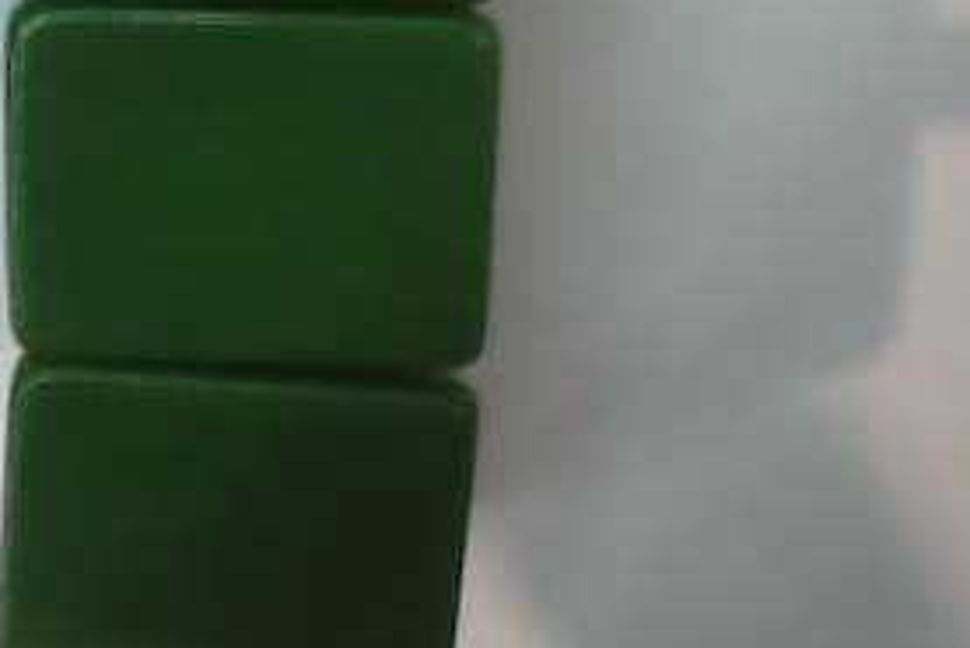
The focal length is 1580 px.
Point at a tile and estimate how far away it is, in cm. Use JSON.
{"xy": [215, 534], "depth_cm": 15.0}
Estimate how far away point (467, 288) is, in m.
0.144
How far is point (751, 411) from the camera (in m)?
0.194
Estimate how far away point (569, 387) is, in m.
0.193
